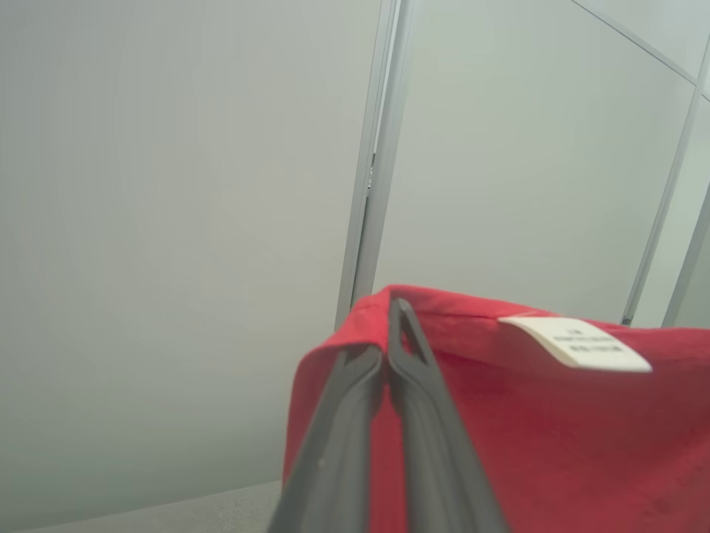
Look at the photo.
d_depth(point <649, 168>, point <88, 149>) = 0.483 meters
point <585, 62> z-depth = 0.783 meters
camera-to-point <521, 107> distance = 0.755 meters
farther object (point <364, 235> | point <242, 149>) = point <364, 235>
point <136, 30> camera depth = 0.474 meters
point <521, 107>–point <242, 149> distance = 0.589 meters
dist point <649, 168> to point <136, 30> = 1.249 meters
